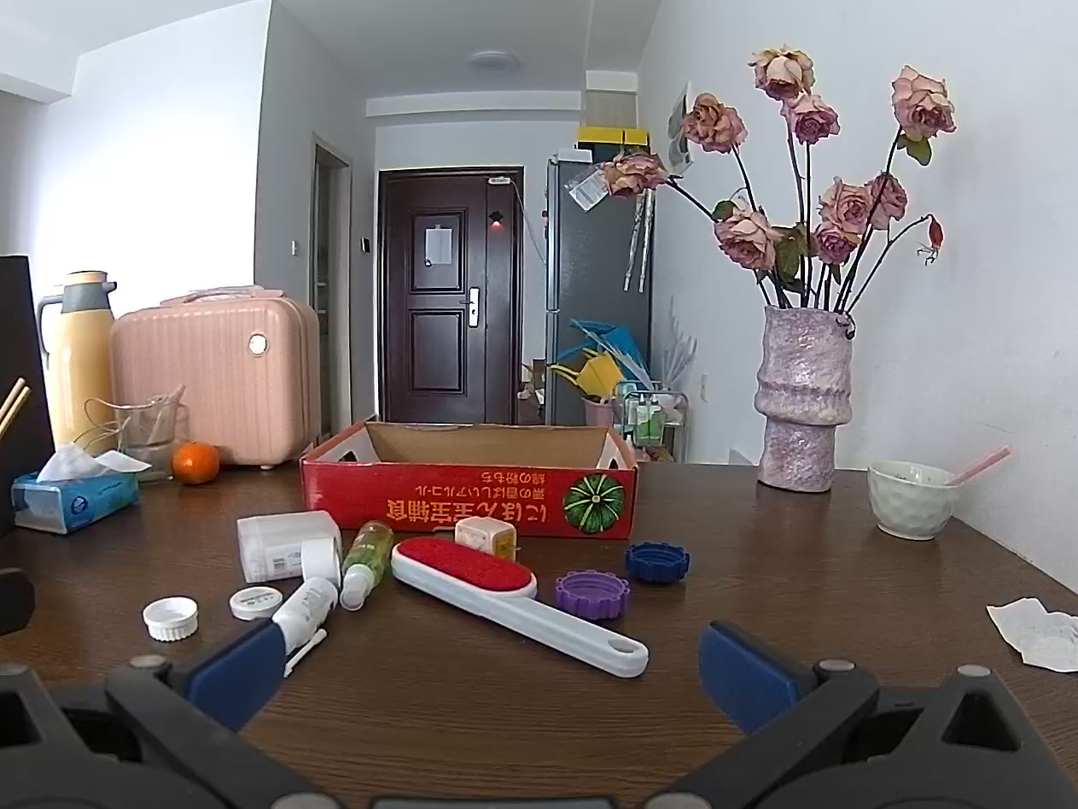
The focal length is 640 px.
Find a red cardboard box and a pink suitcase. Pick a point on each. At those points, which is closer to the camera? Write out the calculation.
Red cardboard box: pixel (409, 476), depth ≈ 60.8 cm
Pink suitcase: pixel (243, 348), depth ≈ 80.8 cm
Compare the depths: 60.8 < 80.8
Closer to the camera: red cardboard box
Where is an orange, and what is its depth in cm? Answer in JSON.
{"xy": [195, 464], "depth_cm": 77.1}
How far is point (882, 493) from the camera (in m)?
0.605
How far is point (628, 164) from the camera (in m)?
0.642
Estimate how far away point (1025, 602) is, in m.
0.411
